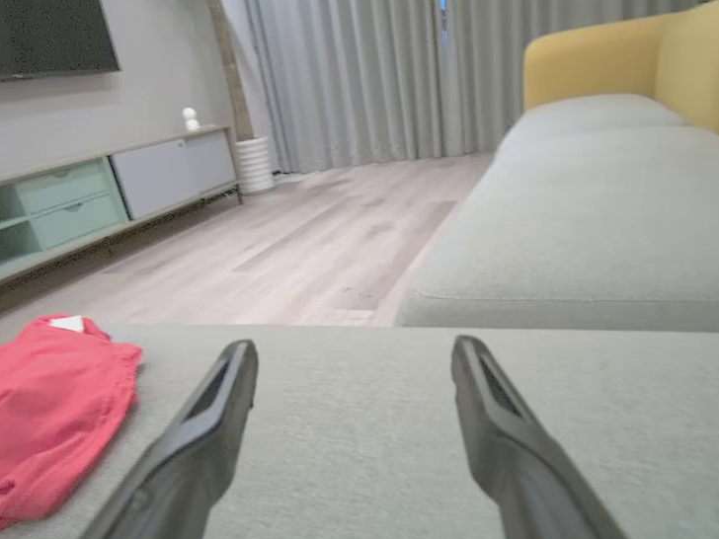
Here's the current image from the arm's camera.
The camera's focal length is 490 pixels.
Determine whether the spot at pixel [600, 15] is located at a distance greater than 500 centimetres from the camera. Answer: no
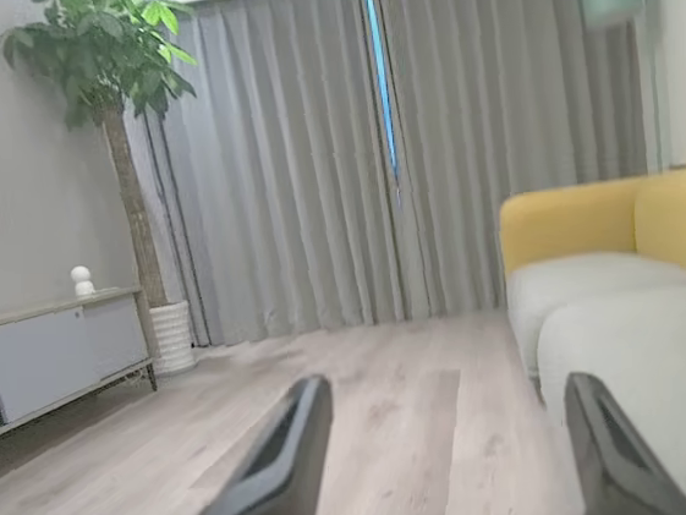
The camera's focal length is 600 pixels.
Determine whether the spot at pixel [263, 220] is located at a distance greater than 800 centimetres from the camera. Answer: no
